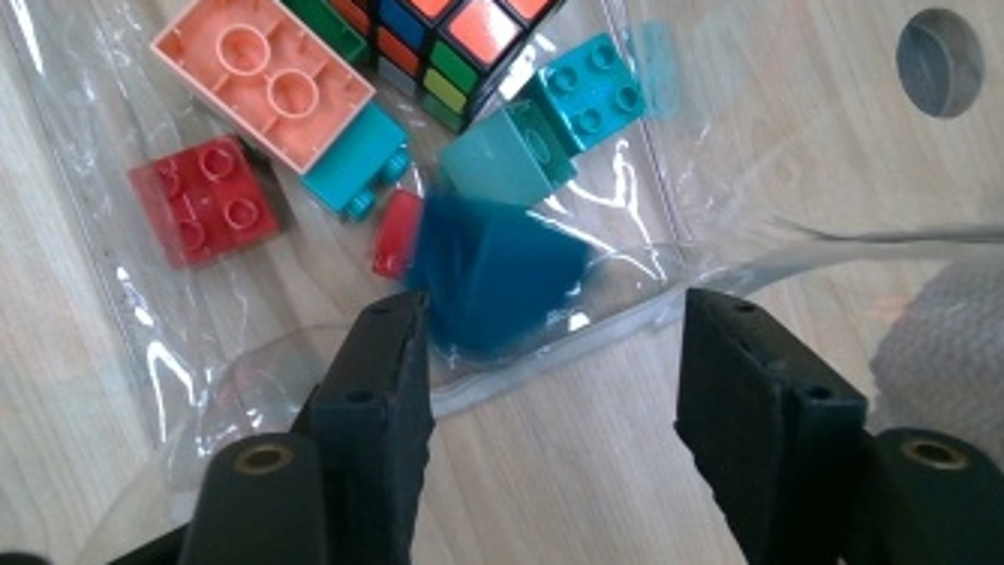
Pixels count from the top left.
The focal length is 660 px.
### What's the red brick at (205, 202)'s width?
1.3 inches

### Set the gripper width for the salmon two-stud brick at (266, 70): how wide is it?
About 1.2 inches, judging by the image.

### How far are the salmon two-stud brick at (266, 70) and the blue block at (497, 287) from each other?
Around 3.6 inches, point to point.

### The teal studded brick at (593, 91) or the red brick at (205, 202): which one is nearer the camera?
The red brick sits closer.

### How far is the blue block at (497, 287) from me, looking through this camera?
It's 8.2 inches away.

